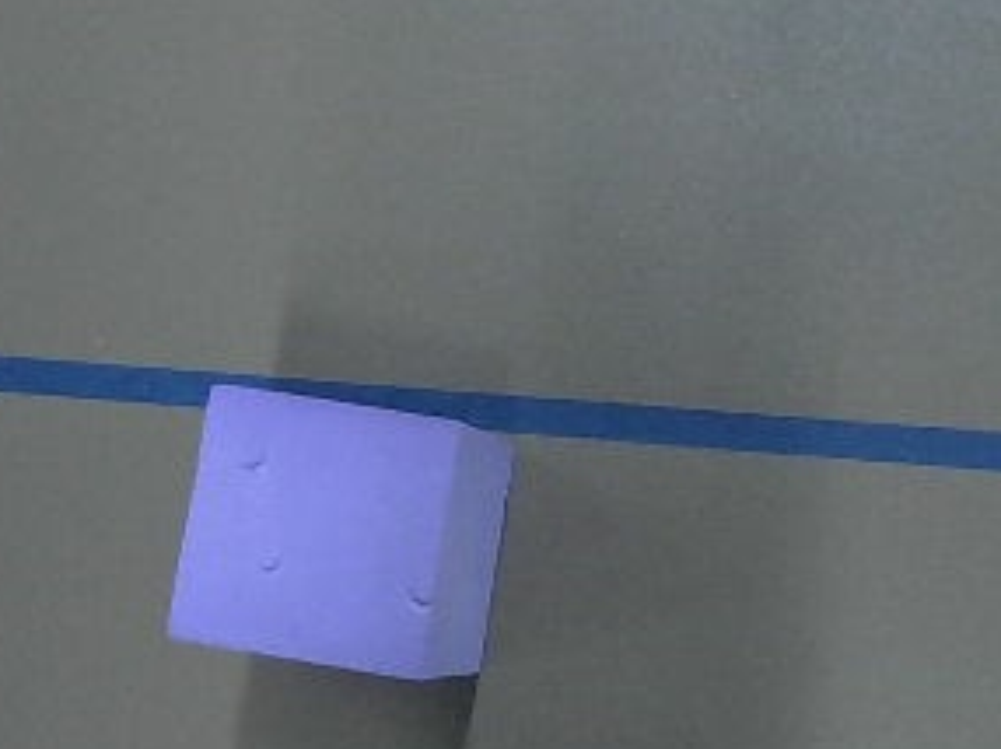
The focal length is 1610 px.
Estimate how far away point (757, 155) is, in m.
0.430
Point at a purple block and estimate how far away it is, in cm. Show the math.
Pixel: (344, 523)
Edges: (191, 509), (495, 560)
Size in pixels = sqrt((495 - 191)^2 + (560 - 509)^2) = 308 px
Physical size: about 7.6 cm
Distance from the camera = focal length * physical size / size in pixels = 1610 * 7.6 / 308 = 39.7 cm
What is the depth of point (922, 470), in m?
0.418
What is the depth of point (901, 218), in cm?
42.4
